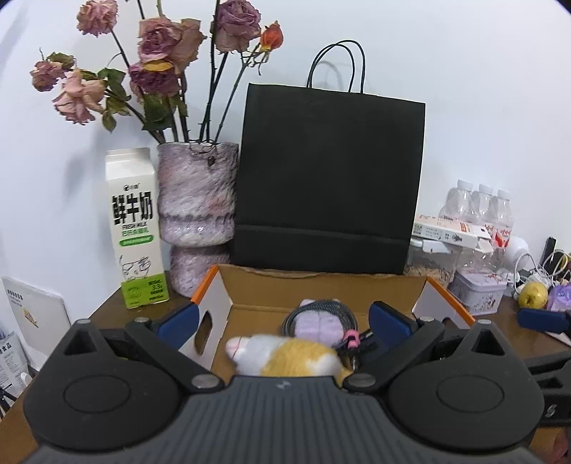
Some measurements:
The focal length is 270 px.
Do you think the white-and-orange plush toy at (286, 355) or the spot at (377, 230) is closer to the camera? The white-and-orange plush toy at (286, 355).
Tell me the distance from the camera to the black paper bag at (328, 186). Approx. 34.5 centimeters.
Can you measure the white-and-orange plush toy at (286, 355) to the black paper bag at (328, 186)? Approx. 23.5 centimeters.
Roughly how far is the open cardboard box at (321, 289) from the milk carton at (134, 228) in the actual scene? Approx. 27.5 centimeters.
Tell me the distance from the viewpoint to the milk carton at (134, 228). Approx. 32.1 centimeters.
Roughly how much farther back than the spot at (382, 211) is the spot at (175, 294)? Approx. 5.3 centimeters.
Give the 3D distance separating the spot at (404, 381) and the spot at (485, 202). Approx. 54.6 centimeters.
